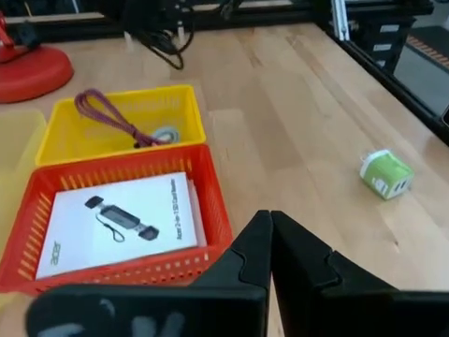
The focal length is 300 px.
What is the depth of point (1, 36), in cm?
44.8
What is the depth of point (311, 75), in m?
0.499
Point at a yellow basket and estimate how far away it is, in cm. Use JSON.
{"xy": [143, 109], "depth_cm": 36.2}
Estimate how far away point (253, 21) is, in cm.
65.8
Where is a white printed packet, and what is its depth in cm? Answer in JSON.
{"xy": [119, 225], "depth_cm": 24.0}
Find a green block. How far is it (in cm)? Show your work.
Pixel: (384, 175)
Edges: (366, 156), (405, 191)
Size in pixels = sqrt((405 - 366)**2 + (191 - 156)**2) = 52 px
Real size ~ 5.1 cm
Depth = focal length * real size / size in pixels = 300 * 5.1 / 52 = 29.4 cm
